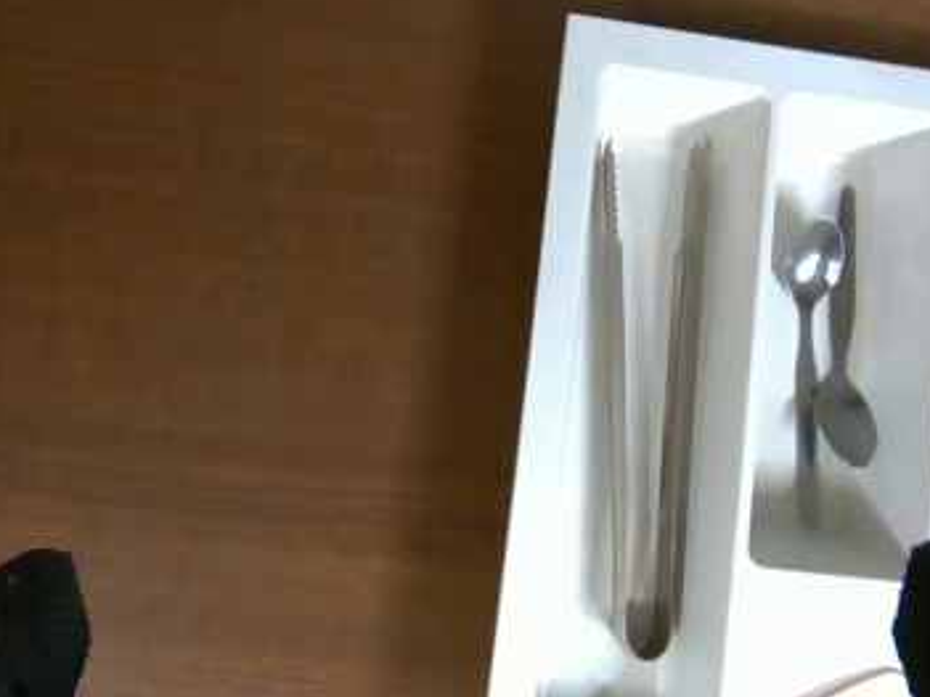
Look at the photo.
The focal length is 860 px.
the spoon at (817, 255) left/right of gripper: Right
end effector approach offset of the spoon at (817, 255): 30 centimetres
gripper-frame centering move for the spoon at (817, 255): 15 centimetres to the right; 9 centimetres down
